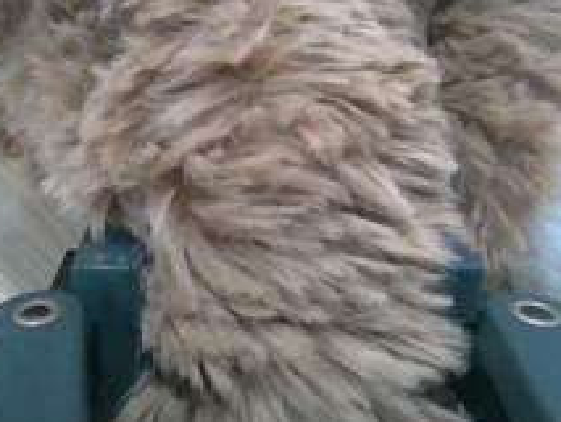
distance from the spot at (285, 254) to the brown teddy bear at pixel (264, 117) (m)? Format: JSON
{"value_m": 0.017}
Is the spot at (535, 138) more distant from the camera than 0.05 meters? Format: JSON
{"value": true}
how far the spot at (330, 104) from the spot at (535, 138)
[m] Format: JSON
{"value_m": 0.039}
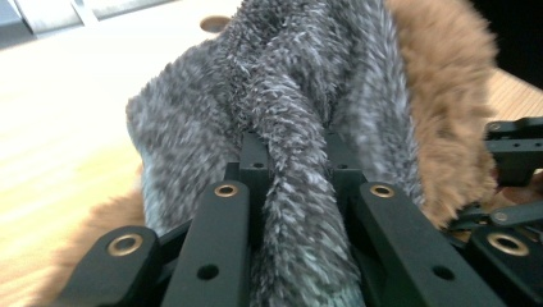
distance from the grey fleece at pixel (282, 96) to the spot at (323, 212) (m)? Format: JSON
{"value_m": 0.044}
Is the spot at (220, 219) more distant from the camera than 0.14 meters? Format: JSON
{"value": false}
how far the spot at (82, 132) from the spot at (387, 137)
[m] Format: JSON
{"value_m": 0.269}
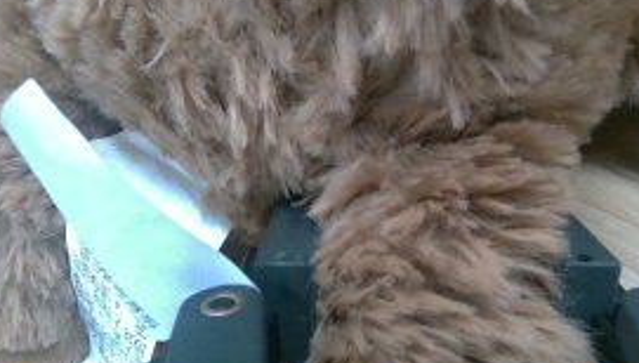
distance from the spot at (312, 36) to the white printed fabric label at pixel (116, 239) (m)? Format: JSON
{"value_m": 0.050}
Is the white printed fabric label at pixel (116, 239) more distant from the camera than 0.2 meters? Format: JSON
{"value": false}
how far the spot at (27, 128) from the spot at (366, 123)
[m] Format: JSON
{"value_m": 0.078}
